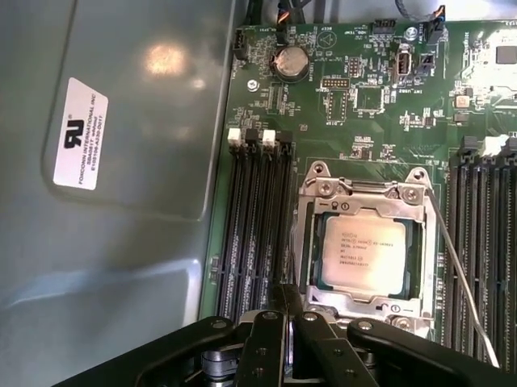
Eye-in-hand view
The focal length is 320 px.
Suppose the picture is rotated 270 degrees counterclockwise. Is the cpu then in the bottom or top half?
bottom
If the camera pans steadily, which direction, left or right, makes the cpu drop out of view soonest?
left
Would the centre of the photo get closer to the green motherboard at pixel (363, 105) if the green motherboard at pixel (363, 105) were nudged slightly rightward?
no
